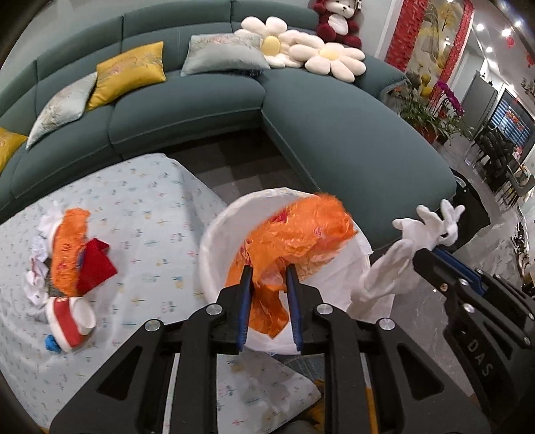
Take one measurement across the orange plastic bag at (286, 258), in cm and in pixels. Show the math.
Physical span: about 4.7 cm
Opposite edges: (251, 231), (309, 275)
Span in the image = sqrt((309 - 251)^2 + (275 - 231)^2) = 73 px
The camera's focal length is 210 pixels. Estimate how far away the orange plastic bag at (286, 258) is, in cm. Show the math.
Distance from the camera = focal length * physical span / span in the image = 210 * 4.7 / 73 = 13.5 cm
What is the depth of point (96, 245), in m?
0.220
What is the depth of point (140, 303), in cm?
23.0
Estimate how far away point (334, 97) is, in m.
0.777
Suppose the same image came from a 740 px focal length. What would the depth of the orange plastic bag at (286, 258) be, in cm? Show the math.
Distance from the camera = focal length * physical span / span in the image = 740 * 4.7 / 73 = 47.6 cm
